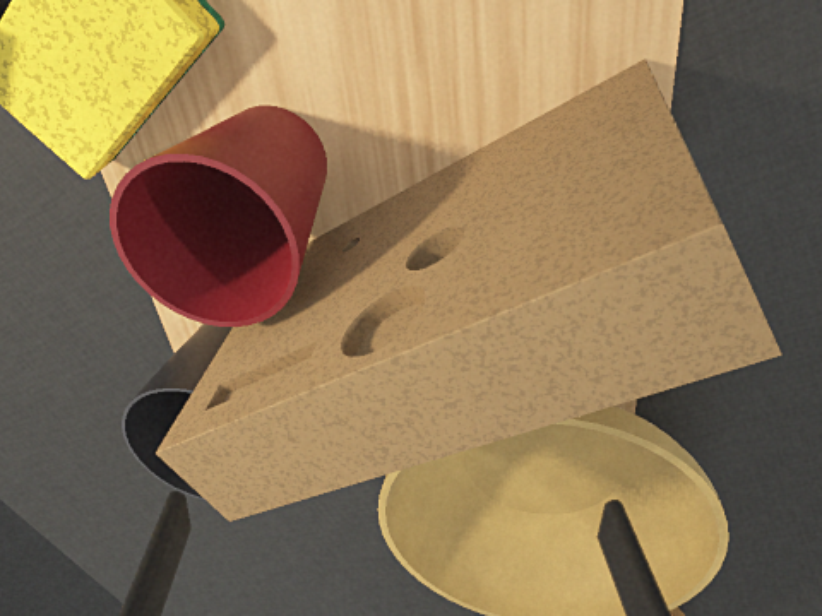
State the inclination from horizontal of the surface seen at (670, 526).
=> 48 deg
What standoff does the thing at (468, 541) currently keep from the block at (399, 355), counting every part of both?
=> 64 millimetres
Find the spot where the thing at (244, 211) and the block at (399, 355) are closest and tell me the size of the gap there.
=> 7 millimetres
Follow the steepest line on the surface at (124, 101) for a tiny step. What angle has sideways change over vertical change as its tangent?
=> 90 deg
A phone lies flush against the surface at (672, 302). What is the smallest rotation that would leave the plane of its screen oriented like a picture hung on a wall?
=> 90 deg
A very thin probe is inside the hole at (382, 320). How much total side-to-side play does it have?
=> 36 millimetres
